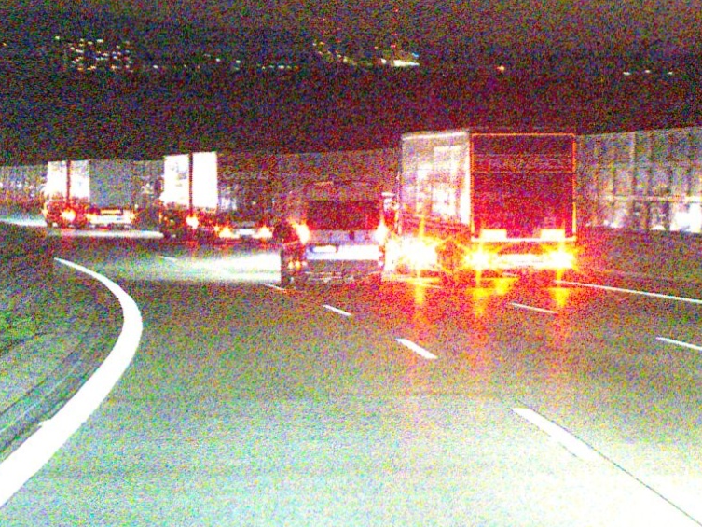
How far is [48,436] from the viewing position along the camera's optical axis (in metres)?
24.6

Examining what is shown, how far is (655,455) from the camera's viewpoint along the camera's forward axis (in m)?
22.4

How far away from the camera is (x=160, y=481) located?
2022cm

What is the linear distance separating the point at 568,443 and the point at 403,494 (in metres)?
4.49

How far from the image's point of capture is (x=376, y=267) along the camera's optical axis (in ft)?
237

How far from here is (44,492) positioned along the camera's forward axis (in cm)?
1938

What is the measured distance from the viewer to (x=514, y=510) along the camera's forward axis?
1795cm

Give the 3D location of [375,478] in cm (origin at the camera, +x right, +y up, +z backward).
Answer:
(15, -136, -2040)

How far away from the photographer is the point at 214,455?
2248cm

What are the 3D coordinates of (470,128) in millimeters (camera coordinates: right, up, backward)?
(2785, 3136, -74819)

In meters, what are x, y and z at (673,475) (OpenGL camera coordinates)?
(2.09, -1.36, -20.67)

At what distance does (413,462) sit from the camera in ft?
72.3

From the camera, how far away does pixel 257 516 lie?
58.3 ft
